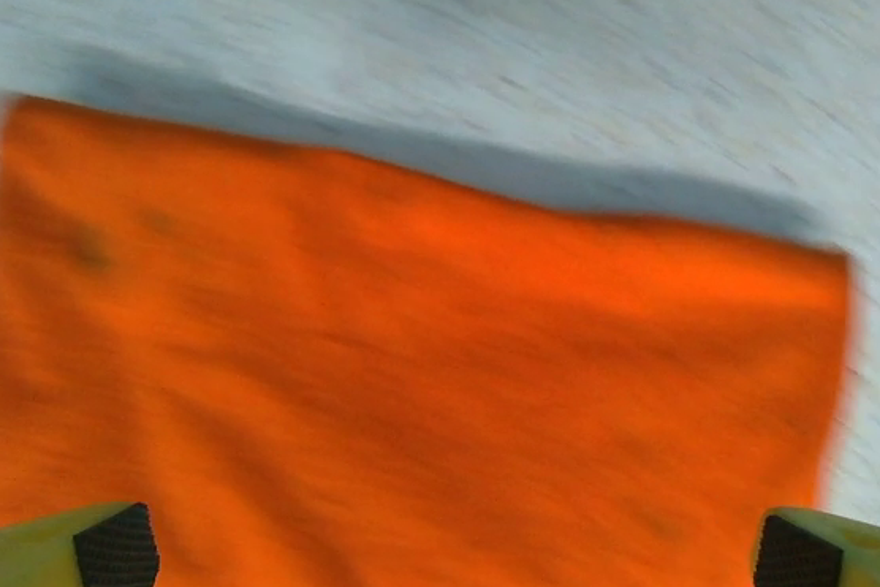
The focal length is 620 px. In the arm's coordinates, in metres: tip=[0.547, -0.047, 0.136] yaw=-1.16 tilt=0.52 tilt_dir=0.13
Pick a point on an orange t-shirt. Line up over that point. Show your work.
Orange t-shirt: at (409, 407)
Spot straight below the gripper: (398, 423)
Gap right in the image ≈ 0.003 m
Gap up in the image ≈ 0.005 m
Image right, in the arm's axes = (cos(yaw), sin(yaw)) = (cos(-1.16), sin(-1.16)) = (0.399, -0.917)
Image up, in the arm's axes = (-sin(yaw), cos(yaw)) = (0.917, 0.399)
Move = gap right × image right + gap up × image up = 0.003 × (0.399, -0.917) + 0.005 × (0.917, 0.399) = (0.006, -0.001) m
Target = tip + move = (0.547, -0.047) + (0.006, -0.001) = (0.553, -0.048) m
Distance to move = √(0.006² + (-0.001)²) = 0.006 m
Lined up before moving (within 0.02 m)? 0.006 < 0.02, so yes
